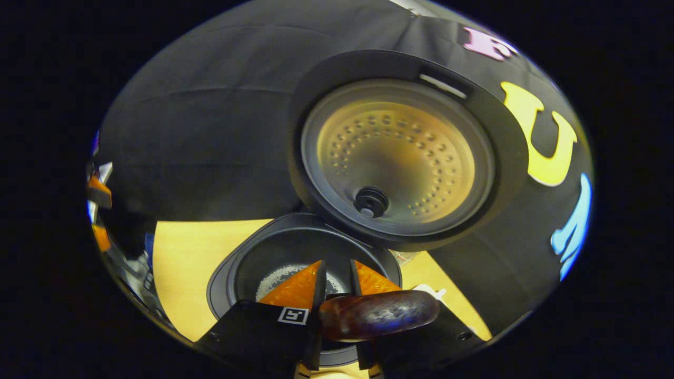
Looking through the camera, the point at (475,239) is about 16.7 inches away.
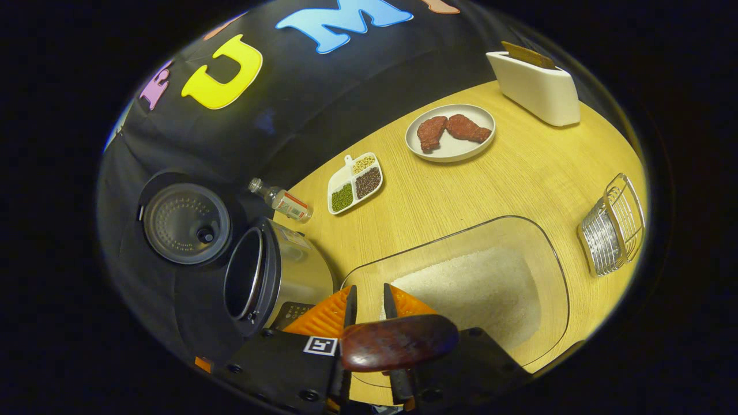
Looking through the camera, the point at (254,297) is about 7.4 inches away.
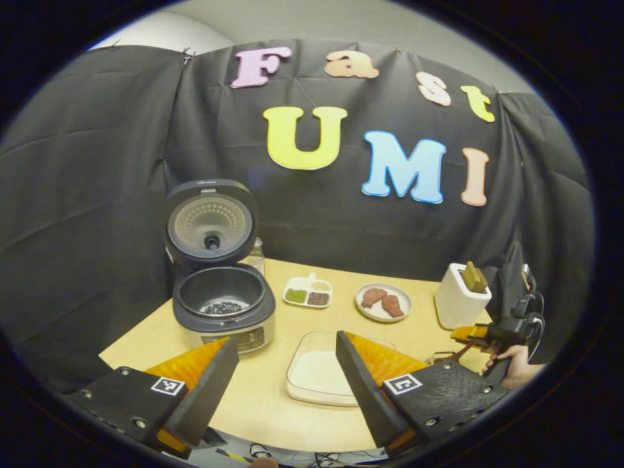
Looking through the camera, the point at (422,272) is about 37.2 inches away.
